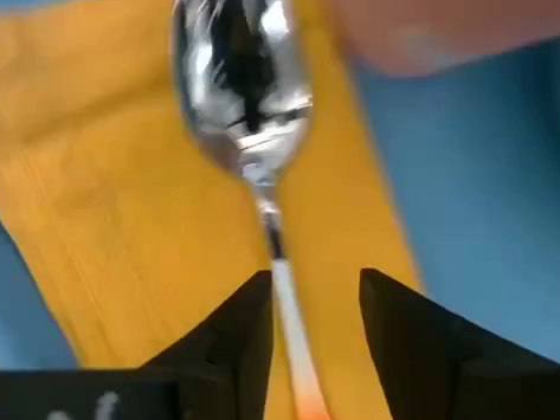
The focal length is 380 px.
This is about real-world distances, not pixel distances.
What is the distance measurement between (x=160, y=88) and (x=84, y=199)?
0.151 feet

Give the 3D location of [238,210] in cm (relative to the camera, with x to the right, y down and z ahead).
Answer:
(-1.5, 0.0, 13.5)

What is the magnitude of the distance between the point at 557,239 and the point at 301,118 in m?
0.11

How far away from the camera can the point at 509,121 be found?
5.67 inches

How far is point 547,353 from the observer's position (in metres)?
0.15

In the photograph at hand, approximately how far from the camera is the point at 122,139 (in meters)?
0.13

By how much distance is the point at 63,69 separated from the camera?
125 millimetres

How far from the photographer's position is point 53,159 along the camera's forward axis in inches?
5.06

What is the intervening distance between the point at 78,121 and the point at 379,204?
0.11 metres

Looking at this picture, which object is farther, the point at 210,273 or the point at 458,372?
the point at 210,273

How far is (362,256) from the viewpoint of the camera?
0.14m

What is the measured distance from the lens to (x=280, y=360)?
138 millimetres

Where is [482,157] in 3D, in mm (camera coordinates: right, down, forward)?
(77, -20, 145)

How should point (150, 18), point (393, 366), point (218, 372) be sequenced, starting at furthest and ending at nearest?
point (150, 18) > point (393, 366) > point (218, 372)

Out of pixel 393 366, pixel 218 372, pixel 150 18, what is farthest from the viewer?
pixel 150 18

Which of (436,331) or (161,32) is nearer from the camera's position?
(436,331)

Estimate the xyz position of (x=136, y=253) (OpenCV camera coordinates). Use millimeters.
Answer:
(-51, 15, 135)

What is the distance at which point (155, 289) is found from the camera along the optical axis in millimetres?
136

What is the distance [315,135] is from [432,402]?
9.1cm

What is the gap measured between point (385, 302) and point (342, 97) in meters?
0.08

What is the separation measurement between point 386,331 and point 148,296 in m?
0.09

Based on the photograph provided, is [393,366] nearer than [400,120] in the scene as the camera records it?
Yes

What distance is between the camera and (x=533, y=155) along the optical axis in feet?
0.48
